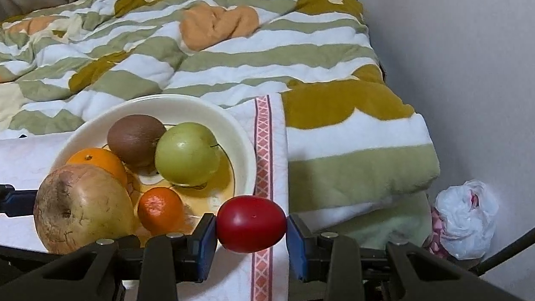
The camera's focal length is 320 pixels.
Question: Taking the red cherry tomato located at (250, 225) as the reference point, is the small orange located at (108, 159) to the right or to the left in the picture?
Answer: left

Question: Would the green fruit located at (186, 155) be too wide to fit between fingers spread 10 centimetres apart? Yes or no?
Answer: no

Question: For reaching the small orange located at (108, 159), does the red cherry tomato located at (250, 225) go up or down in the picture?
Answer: up

